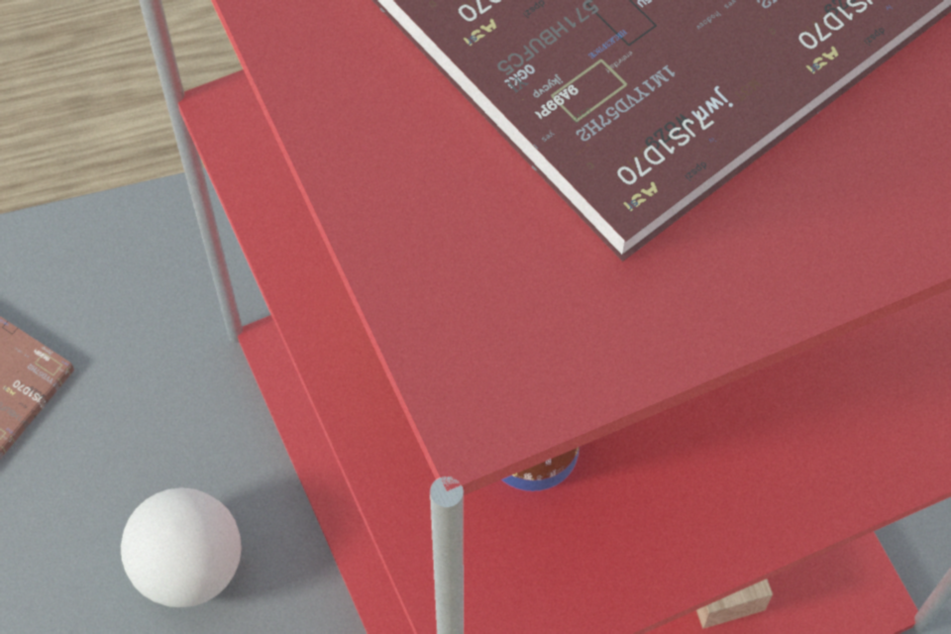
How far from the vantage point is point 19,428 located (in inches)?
49.38

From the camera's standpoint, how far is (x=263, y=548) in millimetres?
1230

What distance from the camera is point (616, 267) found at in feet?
2.142

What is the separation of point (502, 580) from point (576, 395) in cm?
29.3

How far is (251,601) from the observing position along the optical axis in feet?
3.990

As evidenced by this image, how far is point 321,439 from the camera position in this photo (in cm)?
125.0

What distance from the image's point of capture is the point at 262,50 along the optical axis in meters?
0.688

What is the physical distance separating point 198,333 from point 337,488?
0.146m

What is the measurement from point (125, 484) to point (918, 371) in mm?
530

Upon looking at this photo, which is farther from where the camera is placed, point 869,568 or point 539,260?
point 869,568

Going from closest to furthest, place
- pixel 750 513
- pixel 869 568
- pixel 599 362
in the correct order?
pixel 599 362, pixel 750 513, pixel 869 568

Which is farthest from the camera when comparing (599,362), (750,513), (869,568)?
(869,568)

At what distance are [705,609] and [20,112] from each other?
1.393 meters

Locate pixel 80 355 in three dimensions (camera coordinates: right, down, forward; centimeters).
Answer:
(-25.6, 2.5, 128.5)

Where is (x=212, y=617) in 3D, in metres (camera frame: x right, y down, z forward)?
(-0.161, 0.184, 1.212)

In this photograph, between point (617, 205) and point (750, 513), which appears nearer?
point (617, 205)

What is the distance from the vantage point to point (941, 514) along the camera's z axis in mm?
1241

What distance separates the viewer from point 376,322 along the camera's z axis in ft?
2.113

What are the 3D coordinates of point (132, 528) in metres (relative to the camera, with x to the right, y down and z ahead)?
(-0.203, 0.125, 1.173)

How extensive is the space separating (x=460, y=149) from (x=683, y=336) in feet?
0.330

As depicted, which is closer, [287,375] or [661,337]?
[661,337]

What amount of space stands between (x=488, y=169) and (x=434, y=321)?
0.194ft

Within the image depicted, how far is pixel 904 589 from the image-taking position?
121.0cm
